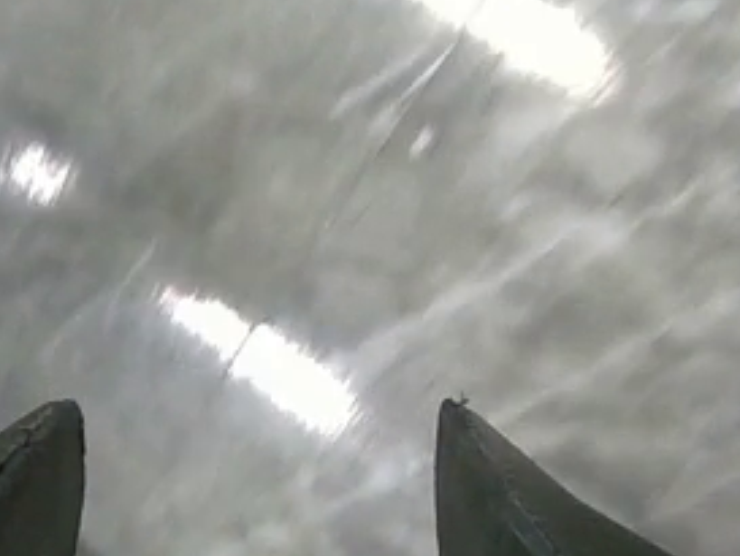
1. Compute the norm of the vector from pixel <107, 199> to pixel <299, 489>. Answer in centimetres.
8.8 centimetres
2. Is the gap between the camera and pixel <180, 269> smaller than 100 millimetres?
no
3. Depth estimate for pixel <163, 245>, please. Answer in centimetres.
26.8 centimetres
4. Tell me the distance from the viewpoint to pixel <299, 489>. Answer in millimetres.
260 millimetres
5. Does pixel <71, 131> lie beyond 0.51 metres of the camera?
no
